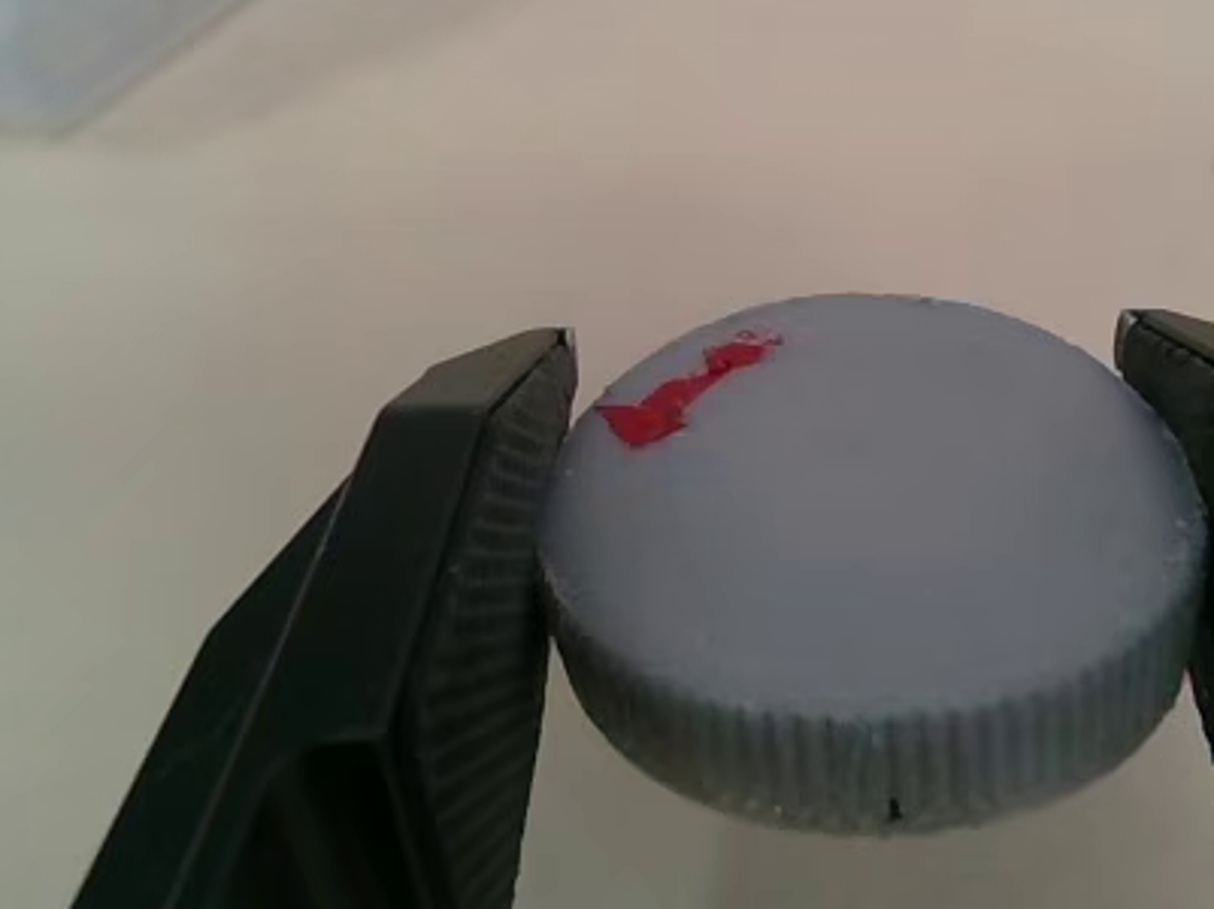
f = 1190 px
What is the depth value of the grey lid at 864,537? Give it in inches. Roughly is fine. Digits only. 3
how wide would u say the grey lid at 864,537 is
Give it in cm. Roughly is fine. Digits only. 4
